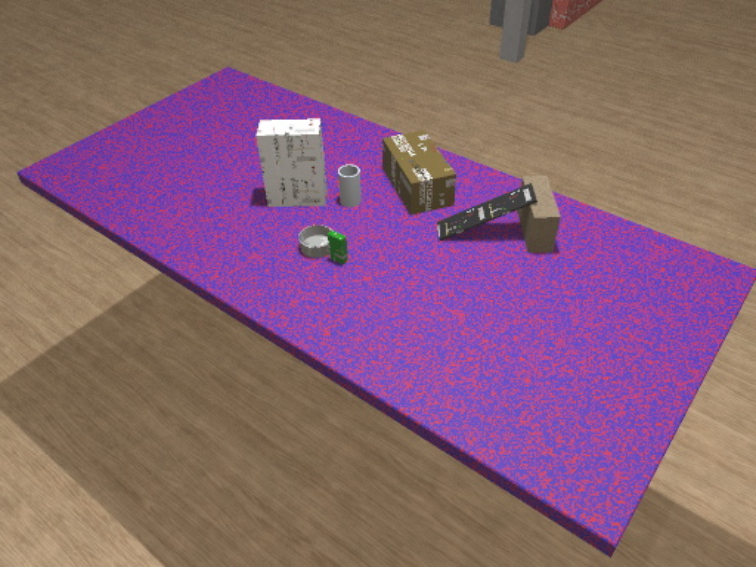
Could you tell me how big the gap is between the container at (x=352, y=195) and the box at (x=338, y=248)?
0.13 metres
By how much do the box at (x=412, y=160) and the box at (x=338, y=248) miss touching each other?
0.16 metres
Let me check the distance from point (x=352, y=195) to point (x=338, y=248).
0.15 metres
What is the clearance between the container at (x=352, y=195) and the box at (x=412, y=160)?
0.07 metres
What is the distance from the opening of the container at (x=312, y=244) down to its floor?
0.02 metres
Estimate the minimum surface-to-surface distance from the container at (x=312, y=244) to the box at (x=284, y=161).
0.08 metres
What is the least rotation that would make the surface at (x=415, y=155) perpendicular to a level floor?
90°
